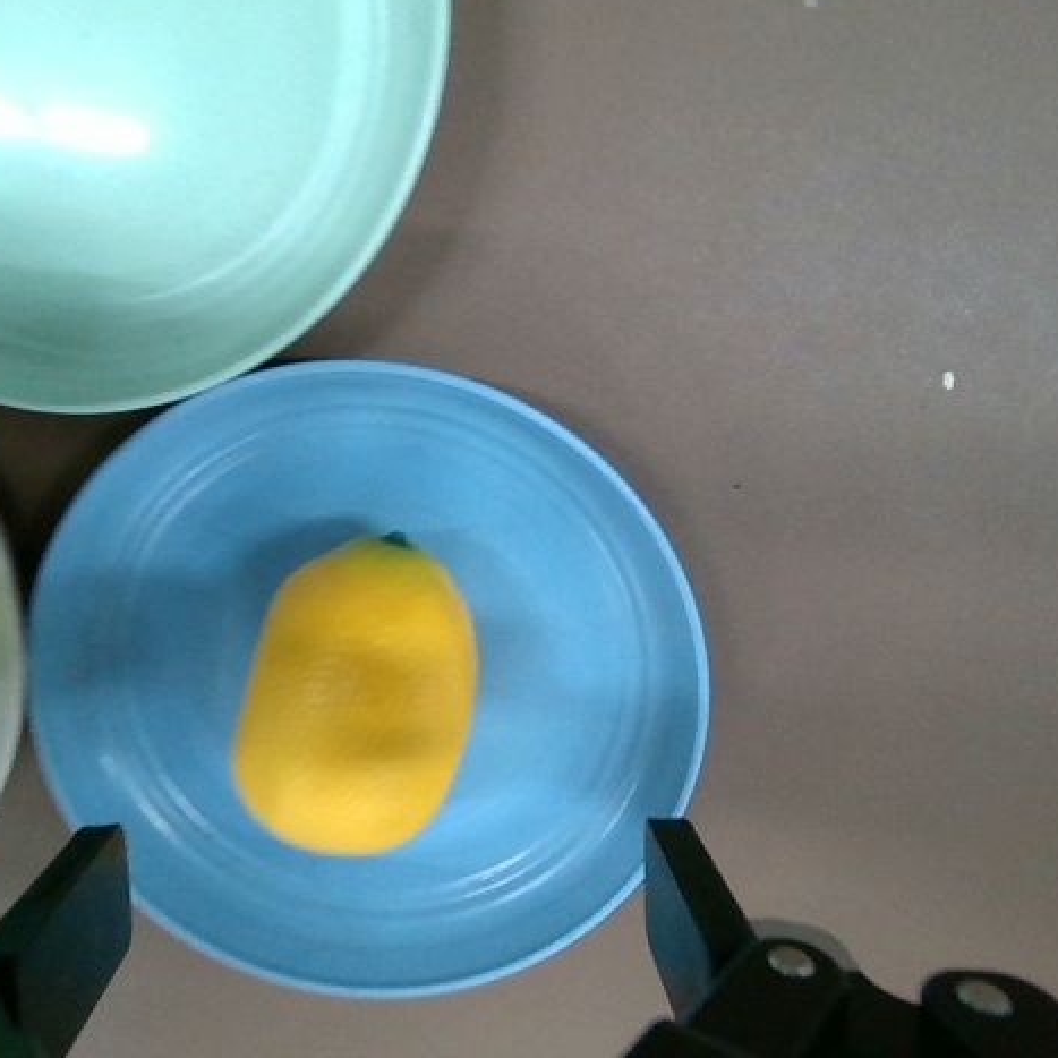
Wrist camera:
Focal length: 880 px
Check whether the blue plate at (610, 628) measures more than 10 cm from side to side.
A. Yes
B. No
A

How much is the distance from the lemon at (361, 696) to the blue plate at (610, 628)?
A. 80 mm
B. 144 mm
A

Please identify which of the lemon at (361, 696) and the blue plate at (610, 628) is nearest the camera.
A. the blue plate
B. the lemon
B

